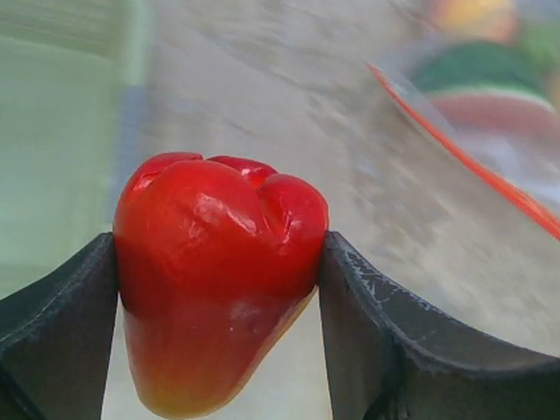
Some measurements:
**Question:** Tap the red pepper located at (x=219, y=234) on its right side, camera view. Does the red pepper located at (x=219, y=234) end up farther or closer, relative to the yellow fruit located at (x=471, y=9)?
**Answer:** Farther

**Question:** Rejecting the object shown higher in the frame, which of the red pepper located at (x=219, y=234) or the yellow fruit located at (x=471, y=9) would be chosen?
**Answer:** The red pepper

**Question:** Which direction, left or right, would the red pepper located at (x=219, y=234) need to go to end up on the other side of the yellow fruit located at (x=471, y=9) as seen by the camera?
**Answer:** Right

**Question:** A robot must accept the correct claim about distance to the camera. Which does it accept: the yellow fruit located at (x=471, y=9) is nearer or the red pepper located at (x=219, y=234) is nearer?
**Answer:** The red pepper is nearer

